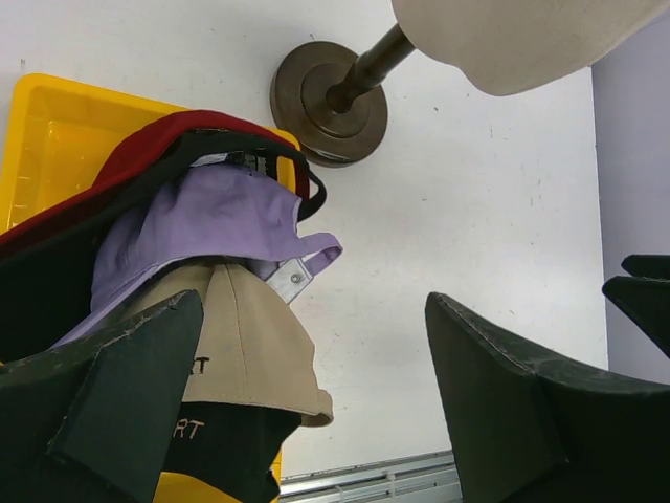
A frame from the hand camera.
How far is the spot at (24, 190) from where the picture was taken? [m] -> 0.338 m
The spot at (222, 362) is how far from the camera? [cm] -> 25.3 cm
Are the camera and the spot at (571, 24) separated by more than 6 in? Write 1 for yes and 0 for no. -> 1
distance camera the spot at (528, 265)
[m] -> 0.657 m
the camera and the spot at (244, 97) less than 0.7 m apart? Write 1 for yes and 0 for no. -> 1
